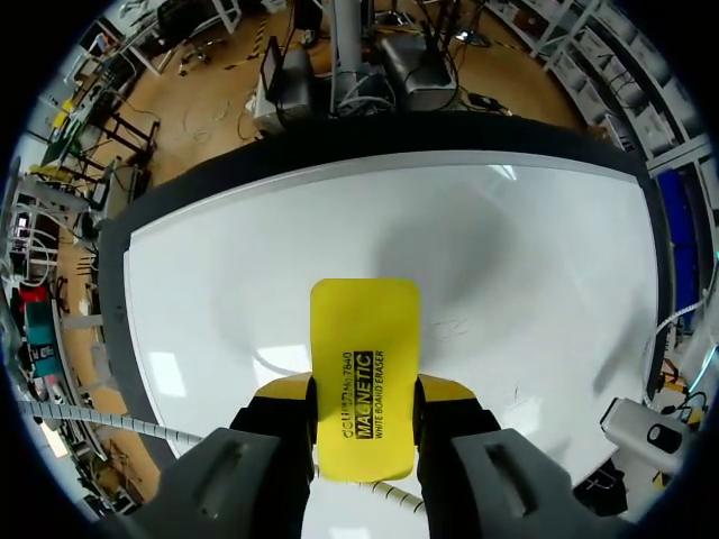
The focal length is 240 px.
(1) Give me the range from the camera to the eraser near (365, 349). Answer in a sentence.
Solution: It's 9.2 centimetres away.
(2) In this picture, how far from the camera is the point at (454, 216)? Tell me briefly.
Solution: Roughly 18.9 centimetres.
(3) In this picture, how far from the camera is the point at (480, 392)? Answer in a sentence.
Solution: Its depth is about 18.3 centimetres.
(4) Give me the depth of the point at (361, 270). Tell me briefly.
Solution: About 18.9 centimetres from the camera.
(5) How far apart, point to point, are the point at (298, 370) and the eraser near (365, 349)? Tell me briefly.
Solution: About 12.3 centimetres apart.
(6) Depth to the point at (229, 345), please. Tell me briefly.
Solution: About 18.9 centimetres from the camera.
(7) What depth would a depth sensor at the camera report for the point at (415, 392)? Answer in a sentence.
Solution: I'd say 8.9 centimetres.
